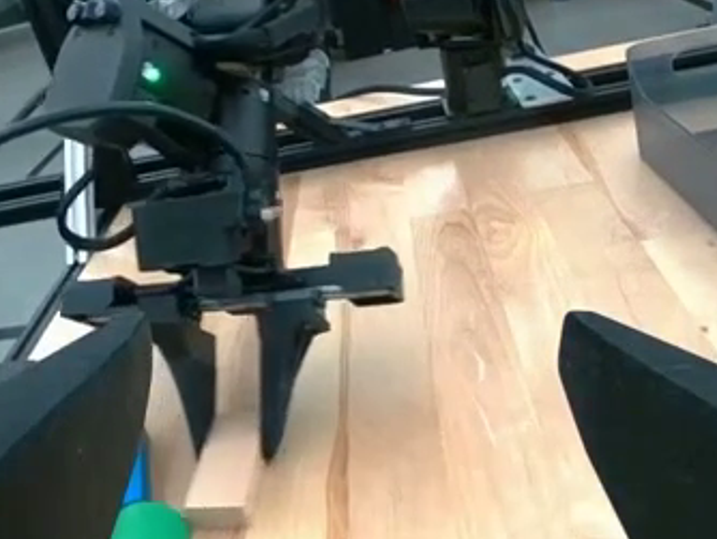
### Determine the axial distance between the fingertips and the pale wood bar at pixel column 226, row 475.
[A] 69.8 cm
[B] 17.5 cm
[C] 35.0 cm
B

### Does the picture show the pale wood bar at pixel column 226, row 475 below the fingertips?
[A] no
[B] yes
B

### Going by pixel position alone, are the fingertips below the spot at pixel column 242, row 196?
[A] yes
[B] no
A

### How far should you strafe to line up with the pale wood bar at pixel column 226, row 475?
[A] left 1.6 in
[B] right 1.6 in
A

